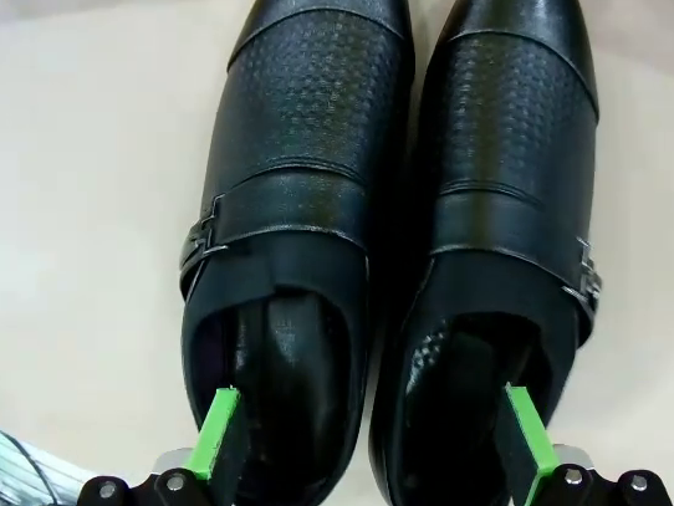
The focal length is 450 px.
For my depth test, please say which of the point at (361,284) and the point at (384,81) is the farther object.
The point at (384,81)
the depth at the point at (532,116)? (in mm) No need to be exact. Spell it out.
One hundred forty-seven millimetres
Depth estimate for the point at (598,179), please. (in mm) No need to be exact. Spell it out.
Two hundred eight millimetres
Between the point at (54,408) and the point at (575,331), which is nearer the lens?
The point at (575,331)
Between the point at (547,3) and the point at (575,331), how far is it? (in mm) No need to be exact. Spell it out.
One hundred thirty-eight millimetres
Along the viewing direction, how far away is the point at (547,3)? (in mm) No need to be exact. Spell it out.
One hundred fifty-nine millimetres
